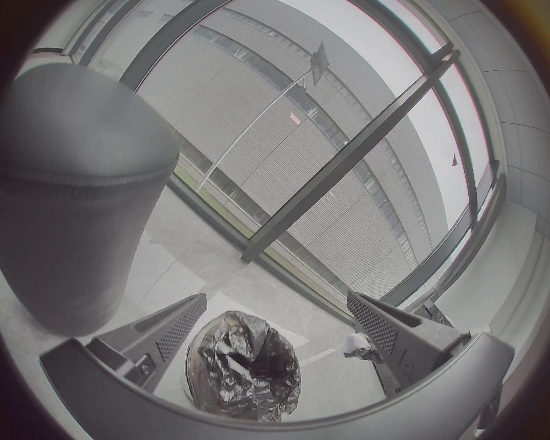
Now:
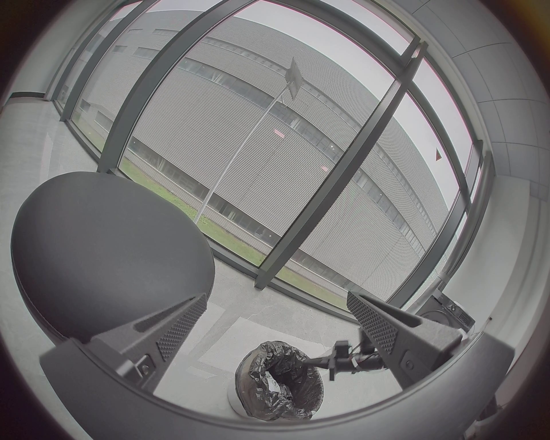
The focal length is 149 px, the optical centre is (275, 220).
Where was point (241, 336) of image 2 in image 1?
[214, 306]
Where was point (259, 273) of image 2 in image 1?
[247, 245]
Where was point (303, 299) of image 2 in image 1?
[290, 282]
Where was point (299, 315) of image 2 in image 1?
[284, 298]
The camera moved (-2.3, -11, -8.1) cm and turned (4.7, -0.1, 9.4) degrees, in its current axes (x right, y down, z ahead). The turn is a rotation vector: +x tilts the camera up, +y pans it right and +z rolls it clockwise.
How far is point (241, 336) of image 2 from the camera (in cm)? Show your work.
In image 1: (214, 306)
Lens distortion: too large to triangulate
Depth by eye ≈ 56.3 cm
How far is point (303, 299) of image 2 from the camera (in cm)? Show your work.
In image 1: (290, 282)
Lens distortion: too large to triangulate
Depth by eye ≈ 108.8 cm
